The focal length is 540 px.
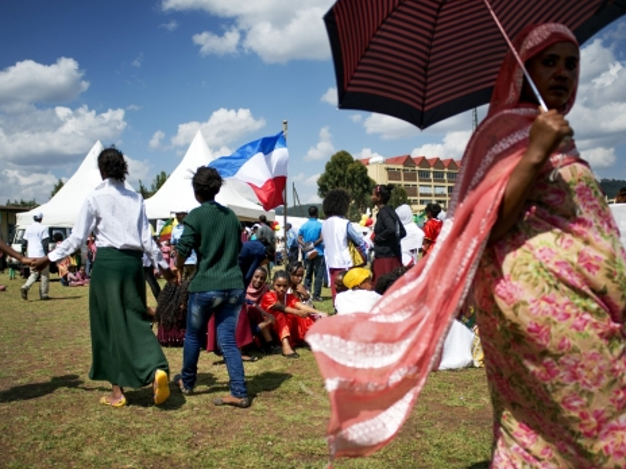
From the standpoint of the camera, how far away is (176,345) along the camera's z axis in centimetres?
764

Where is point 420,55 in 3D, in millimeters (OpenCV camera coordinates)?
(502, -837, 2567)

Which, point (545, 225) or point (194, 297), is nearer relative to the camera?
point (545, 225)

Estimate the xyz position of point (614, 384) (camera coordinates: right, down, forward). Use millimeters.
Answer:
(999, 499, 1805)

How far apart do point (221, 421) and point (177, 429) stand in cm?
36

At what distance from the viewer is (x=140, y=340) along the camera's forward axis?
4.62 metres

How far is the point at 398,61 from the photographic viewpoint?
2570 millimetres

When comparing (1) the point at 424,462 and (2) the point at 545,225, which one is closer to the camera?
(2) the point at 545,225

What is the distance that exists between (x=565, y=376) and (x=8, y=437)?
13.0ft

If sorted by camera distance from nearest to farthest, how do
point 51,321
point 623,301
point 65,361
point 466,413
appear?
1. point 623,301
2. point 466,413
3. point 65,361
4. point 51,321

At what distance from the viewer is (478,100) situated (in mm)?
2593

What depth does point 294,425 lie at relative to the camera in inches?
165

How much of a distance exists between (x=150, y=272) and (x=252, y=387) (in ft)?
12.7

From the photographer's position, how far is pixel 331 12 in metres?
2.32

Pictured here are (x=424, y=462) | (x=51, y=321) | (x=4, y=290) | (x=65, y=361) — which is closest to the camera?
(x=424, y=462)

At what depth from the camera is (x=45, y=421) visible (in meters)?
4.39

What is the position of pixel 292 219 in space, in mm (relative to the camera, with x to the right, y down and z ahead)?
(-1149, -844, 29740)

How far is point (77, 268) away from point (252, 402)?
17.1 m

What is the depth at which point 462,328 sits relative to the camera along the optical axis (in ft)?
19.4

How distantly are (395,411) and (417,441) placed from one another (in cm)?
200

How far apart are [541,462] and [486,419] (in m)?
2.32

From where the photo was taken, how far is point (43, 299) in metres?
13.8

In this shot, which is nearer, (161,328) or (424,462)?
(424,462)
